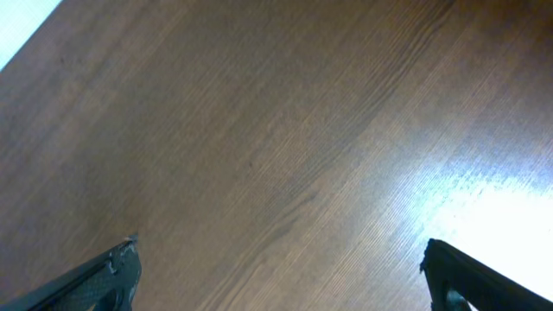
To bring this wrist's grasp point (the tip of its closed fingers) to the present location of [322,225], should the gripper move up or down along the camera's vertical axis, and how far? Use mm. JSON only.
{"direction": "down", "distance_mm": 49}

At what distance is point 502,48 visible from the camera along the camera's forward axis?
347 mm

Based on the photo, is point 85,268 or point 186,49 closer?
point 85,268

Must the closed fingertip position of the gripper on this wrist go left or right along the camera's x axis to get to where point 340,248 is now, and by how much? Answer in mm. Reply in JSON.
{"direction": "right", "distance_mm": 78}

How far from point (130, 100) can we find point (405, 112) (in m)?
0.348

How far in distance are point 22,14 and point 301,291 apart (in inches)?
18.76

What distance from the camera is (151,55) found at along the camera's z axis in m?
0.364

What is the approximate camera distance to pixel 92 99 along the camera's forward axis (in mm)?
361

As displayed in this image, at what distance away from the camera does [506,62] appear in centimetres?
34.5

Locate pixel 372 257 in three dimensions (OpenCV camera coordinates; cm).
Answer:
(11.6, 12.1, 32.6)

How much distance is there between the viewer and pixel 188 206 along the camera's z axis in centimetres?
34.1

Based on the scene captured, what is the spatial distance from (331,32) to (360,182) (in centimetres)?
19.4

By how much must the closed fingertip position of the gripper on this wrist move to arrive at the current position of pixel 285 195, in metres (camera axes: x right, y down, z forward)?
(0.014, 0.015, 0.243)

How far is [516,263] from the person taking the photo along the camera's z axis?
319 mm

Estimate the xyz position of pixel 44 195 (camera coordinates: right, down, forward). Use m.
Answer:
(-0.290, 0.052, 0.350)

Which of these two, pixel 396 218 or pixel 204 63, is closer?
pixel 396 218

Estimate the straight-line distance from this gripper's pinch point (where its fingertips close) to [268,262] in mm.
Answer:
253

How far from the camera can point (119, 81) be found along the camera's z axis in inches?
14.26

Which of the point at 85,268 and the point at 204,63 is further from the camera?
the point at 204,63

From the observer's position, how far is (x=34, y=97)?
1.196ft

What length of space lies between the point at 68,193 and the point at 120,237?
0.287 feet

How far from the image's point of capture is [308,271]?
32.8 centimetres

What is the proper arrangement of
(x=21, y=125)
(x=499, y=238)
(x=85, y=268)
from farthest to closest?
(x=21, y=125), (x=499, y=238), (x=85, y=268)

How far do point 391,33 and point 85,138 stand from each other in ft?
1.359

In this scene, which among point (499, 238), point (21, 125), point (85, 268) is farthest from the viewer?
point (21, 125)

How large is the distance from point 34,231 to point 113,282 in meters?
0.369

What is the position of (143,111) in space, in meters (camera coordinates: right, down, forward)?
(-0.167, -0.054, 0.357)
